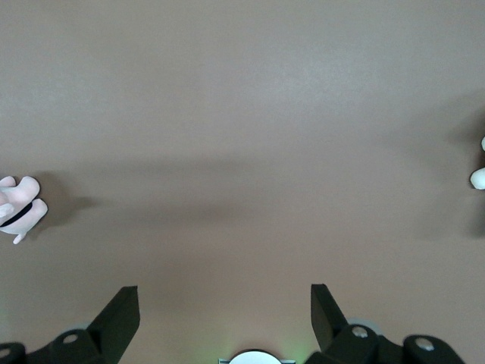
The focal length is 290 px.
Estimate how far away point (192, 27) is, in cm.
54.5
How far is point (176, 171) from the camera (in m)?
0.61
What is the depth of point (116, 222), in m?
0.64
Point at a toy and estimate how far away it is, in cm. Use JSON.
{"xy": [20, 211], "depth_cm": 59.0}
